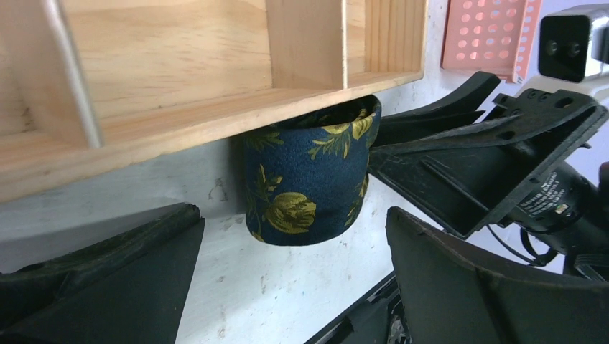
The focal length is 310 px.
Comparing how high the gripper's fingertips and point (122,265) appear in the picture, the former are higher.
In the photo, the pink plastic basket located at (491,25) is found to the right of the gripper.
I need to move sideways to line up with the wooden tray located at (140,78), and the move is 5.8 cm to the left.
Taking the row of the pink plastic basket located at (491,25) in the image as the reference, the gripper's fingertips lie below it.
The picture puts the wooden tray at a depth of 11.9 cm.
